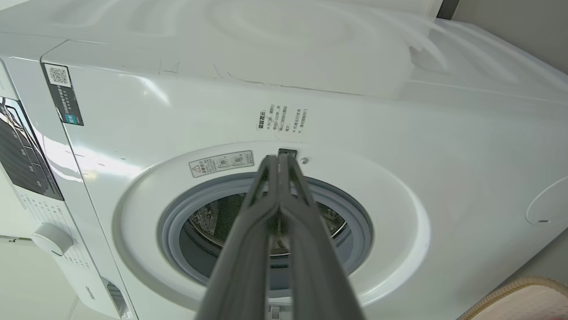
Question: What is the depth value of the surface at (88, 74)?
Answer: approximately 10.0 inches

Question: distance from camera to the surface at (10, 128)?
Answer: approximately 11.8 inches

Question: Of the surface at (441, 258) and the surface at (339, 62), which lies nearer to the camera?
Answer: the surface at (339, 62)

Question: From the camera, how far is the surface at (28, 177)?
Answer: approximately 13.8 inches

